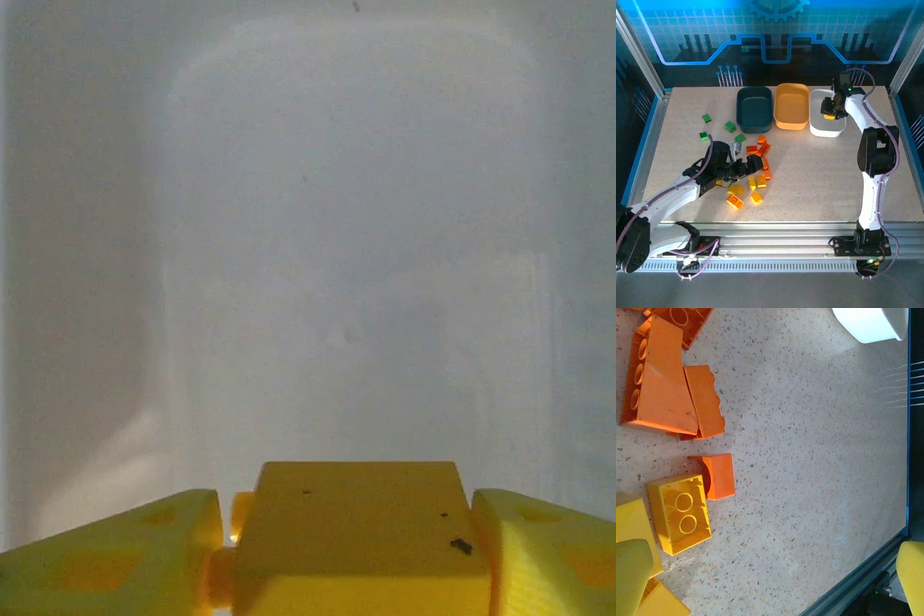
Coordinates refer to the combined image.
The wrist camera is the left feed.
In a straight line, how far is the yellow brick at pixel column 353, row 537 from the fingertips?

The fingertips are 14 millimetres from the yellow brick at pixel column 353, row 537.

